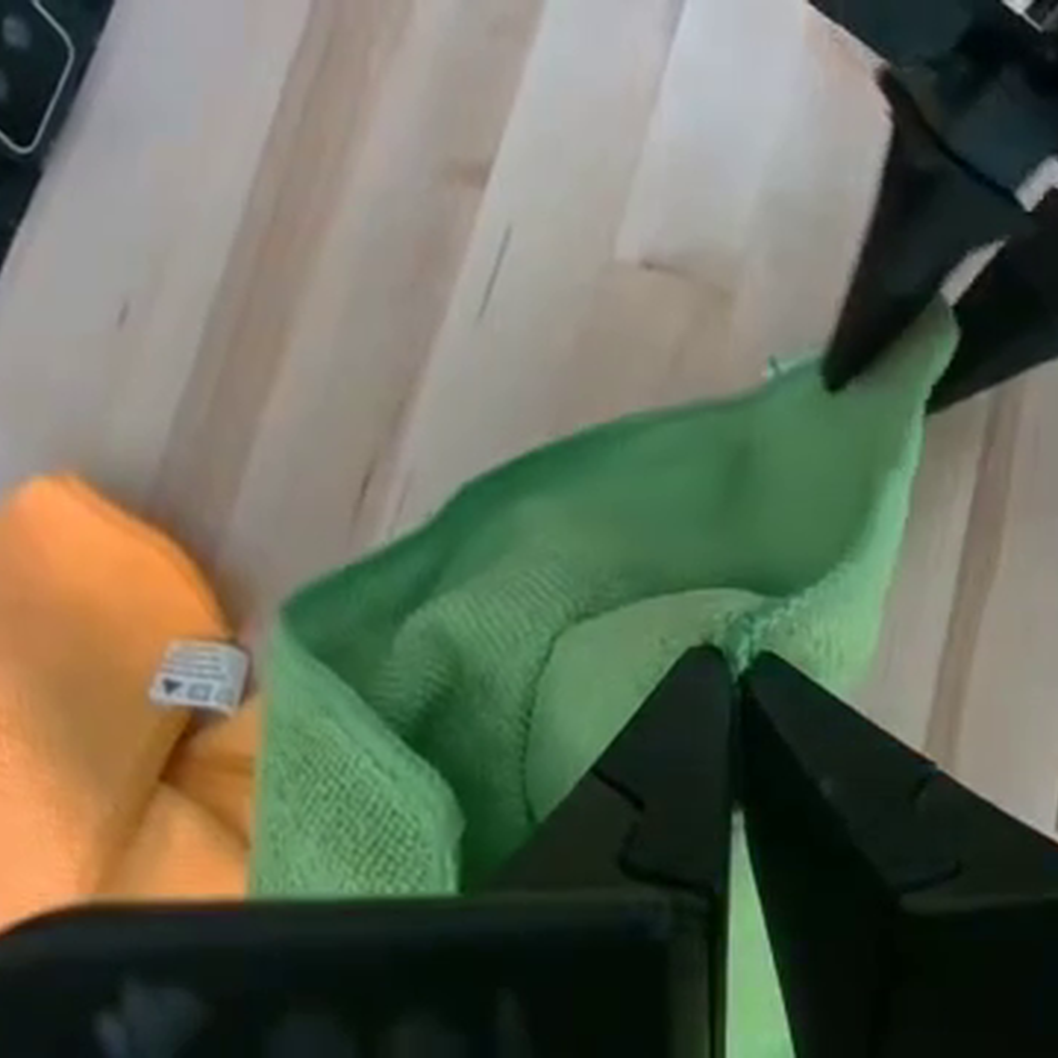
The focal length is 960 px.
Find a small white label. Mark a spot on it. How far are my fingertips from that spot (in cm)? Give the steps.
Where the fingertips would meet: pixel (754, 693), depth ≈ 10.9 cm
Small white label: pixel (201, 677), depth ≈ 27.5 cm
Forward = object depth - fingertip depth = 27.5 - 10.9 = 16.6 cm
Right of the fingertips ≈ -14.3 cm
Down from the fingertips ≈ 2.4 cm
Straight-line distance = √(forward² + right² + down²) = √(16.6² + (-14.3)² + 2.4²) = 22.0 cm
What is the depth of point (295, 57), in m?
0.323
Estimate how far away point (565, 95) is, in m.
0.326
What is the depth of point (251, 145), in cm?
31.7
